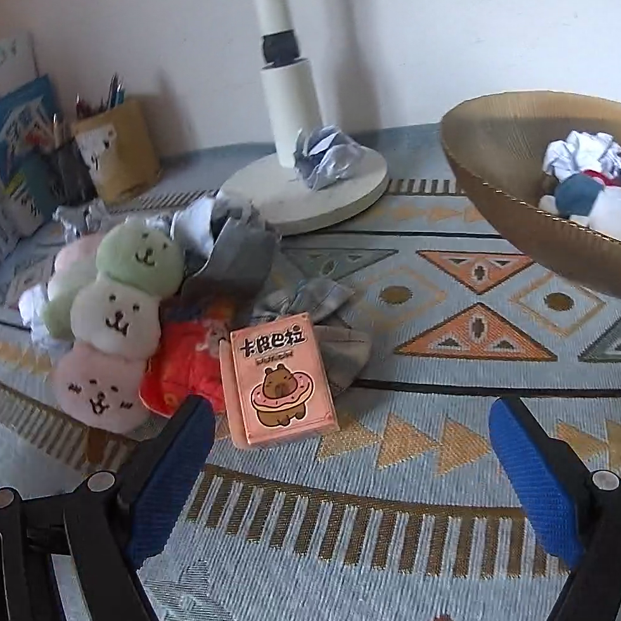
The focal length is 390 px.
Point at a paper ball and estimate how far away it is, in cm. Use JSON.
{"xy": [329, 156], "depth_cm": 29.3}
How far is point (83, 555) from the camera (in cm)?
4.4
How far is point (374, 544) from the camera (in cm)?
12.8
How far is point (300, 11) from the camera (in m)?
0.322
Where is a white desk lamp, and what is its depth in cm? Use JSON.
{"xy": [275, 35], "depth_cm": 28.3}
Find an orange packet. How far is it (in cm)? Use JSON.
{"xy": [186, 358], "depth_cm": 18.4}
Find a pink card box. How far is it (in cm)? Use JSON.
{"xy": [281, 377], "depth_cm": 16.7}
